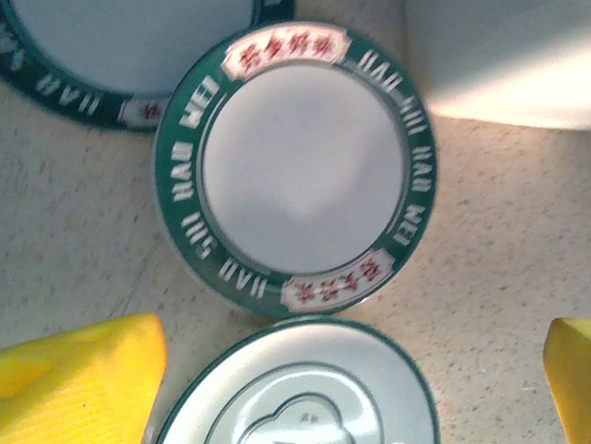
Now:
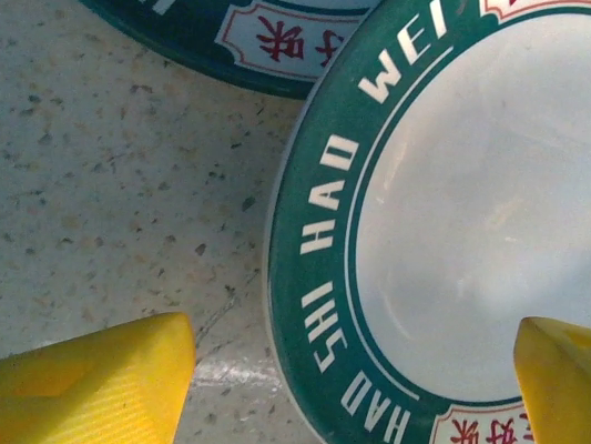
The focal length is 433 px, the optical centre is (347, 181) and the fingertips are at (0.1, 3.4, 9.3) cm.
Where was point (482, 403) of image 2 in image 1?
[314, 273]
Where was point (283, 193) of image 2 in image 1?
[156, 175]
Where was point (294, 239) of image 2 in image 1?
[169, 194]
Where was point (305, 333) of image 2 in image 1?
[187, 240]
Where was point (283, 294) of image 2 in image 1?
[170, 221]
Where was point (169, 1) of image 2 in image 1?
[94, 107]
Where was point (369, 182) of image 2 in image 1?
[203, 163]
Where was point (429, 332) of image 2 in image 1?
[265, 235]
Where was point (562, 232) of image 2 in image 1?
[329, 170]
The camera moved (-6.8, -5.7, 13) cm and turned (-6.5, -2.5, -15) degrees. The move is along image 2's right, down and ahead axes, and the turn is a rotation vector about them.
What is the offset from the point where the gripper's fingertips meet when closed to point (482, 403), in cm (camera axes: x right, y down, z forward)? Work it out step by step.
Same point in image 1: (314, 273)
Lens distortion: small
With the camera's turn undone = (314, 273) rotated by (6.5, 2.5, 15) degrees = (317, 214)
Shift in y = 214 − 403 = -189 px
Pixels from centre = 214 − 181 = 33 px
Depth = (focal length × move down − pixels from centre × move ahead) / shift = (433 × (-5.7) − 33 × 13) / (-189) = (-2468.1 − 429) / (-189) = -2897.1 / (-189) = 15.3 cm
Right of the camera = (x − centre x) × depth / focal length = (482 − 347) × 15.3 / 433 = 4.8 cm
Down from the camera = (y − centre y) × depth / focal length = (403 − 181) × 15.3 / 433 = 7.8 cm
Offset = (right, down, depth) − fingertips = (4.8, 7.8, 15.3) − (0.1, 3.4, 9.3) = (4.7, 4.4, 6.0) cm
Between the fingers? no
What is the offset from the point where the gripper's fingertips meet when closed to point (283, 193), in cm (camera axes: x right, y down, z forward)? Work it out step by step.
Same point in image 1: (156, 175)
Lens distortion: small
With the camera's turn undone = (156, 175) rotated by (6.5, 2.5, 15) degrees = (190, 80)
Shift in y = 80 − 193 = -113 px
Pixels from centre = 80 − 181 = -101 px
Depth = (focal length × move down − pixels from centre × move ahead) / shift = (433 × (-5.7) − (-101) × 13) / (-113) = (-2468.1 − (-1313)) / (-113) = -1155.1 / (-113) = 10.2 cm
Right of the camera = (x − centre x) × depth / focal length = (283 − 347) × 10.2 / 433 = -1.5 cm
Down from the camera = (y − centre y) × depth / focal length = (193 − 181) × 10.2 / 433 = 0.3 cm
Offset = (right, down, depth) − fingertips = (-1.5, 0.3, 10.2) − (0.1, 3.4, 9.3) = (-1.6, -3.1, 0.9) cm
Between the fingers? no
